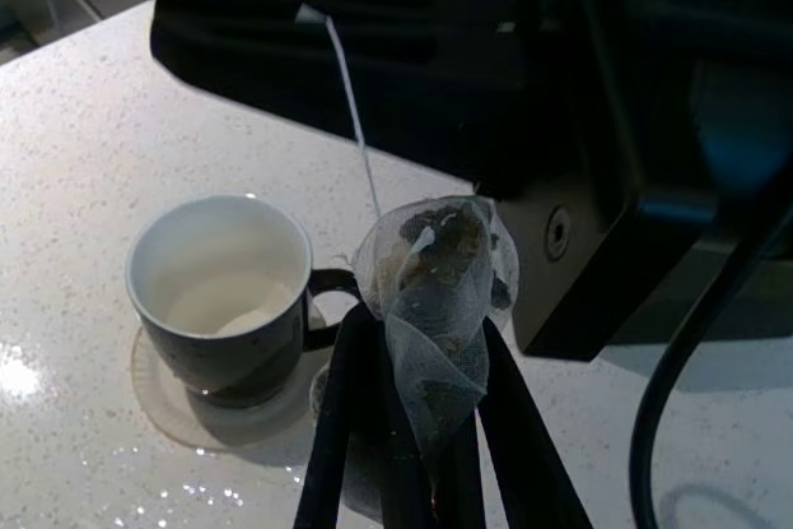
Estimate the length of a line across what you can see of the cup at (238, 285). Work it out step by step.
Real size ≈ 9.5 cm
Edge pixels: (162, 359), (301, 226)
Size in the image = √((301 − 162)² + (359 − 226)²) = 192 px
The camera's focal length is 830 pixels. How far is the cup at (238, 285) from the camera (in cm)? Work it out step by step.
Distance from the camera = focal length × real size / size in the image = 830 × 9.5 / 192 = 41.1 cm
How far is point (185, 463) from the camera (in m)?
0.455
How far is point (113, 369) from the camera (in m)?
0.485
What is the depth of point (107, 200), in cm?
55.1
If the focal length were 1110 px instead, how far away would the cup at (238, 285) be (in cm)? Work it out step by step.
Distance from the camera = focal length × real size / size in the image = 1110 × 9.5 / 192 = 54.9 cm
